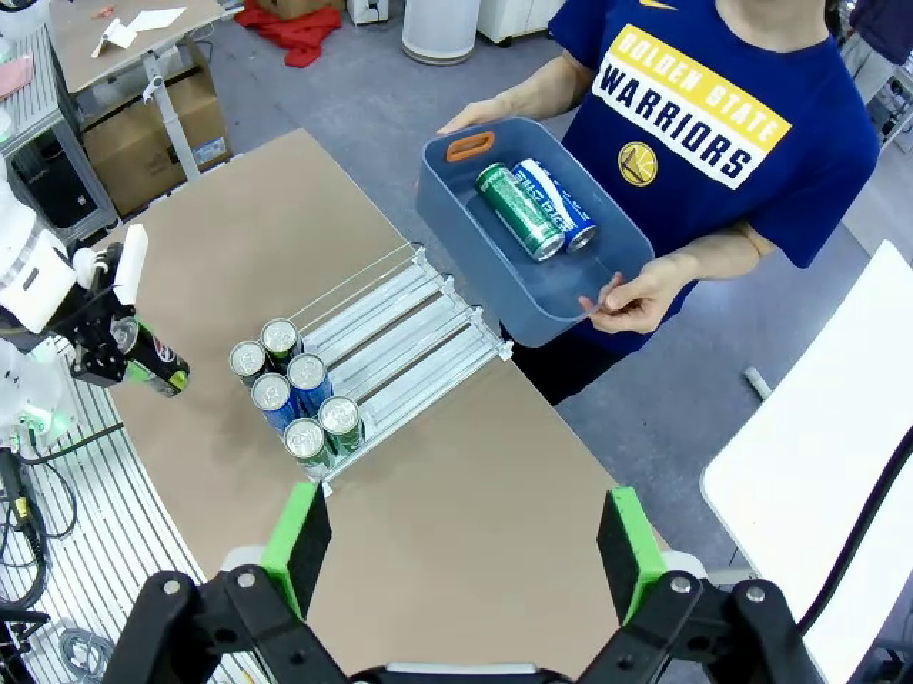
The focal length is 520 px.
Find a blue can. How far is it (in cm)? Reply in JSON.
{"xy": [271, 392], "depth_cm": 67.5}
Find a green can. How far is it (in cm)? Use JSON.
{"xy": [502, 193], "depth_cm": 70.4}
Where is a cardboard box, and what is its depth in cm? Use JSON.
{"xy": [129, 143], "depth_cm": 184.7}
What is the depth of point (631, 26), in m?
0.553
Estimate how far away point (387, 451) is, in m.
0.780
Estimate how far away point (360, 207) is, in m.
0.979
